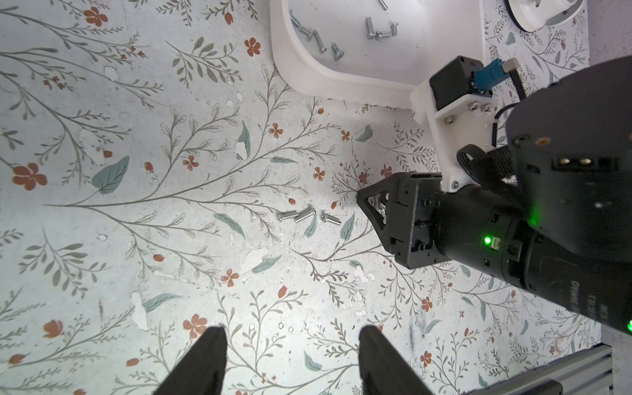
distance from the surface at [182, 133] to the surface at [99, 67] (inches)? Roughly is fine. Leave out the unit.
3
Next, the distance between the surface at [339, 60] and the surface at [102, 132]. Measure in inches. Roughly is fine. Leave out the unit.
9
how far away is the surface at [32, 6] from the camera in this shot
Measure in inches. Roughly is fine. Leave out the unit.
6
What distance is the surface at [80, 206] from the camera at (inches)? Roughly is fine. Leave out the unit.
7
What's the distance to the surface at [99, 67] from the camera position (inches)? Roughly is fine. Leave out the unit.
7
